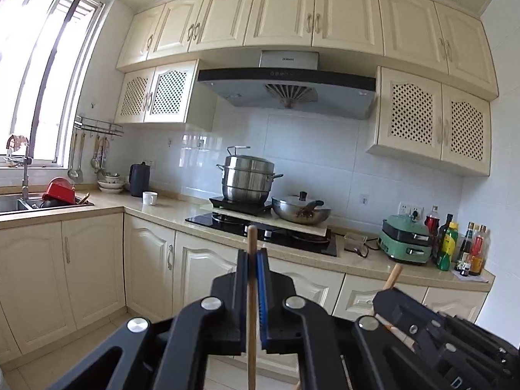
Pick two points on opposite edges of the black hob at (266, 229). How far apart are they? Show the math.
True size ≈ 76.8 cm
Edges: (194, 216), (335, 243)
Apparent size = √((335 − 194)² + (243 − 216)²) = 144 px
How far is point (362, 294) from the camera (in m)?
0.85
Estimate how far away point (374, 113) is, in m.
1.06
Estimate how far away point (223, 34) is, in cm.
114.4
